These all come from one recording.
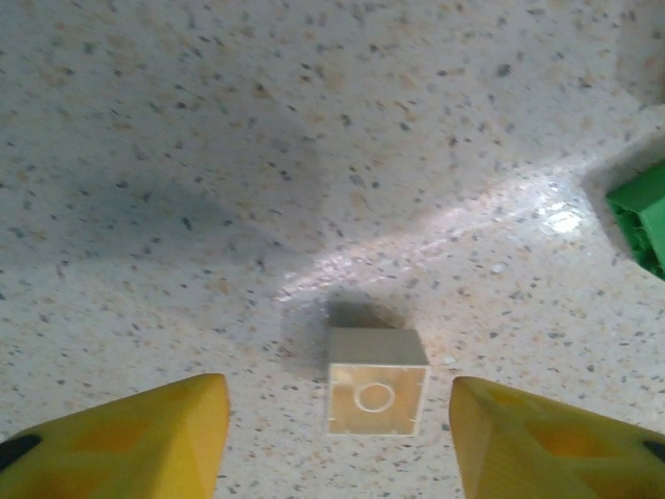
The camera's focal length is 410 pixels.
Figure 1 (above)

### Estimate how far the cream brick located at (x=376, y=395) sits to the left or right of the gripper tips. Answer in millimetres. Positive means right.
+13

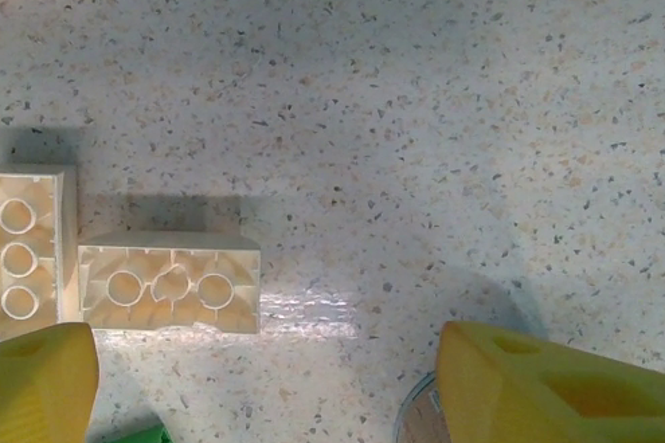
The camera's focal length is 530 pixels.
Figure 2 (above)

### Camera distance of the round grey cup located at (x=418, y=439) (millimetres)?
192

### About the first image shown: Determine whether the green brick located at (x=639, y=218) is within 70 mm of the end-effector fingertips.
Nope

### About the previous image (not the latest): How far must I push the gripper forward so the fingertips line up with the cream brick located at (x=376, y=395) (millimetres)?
30

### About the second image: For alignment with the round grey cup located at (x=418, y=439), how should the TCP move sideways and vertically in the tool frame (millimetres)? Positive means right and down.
+57, +107

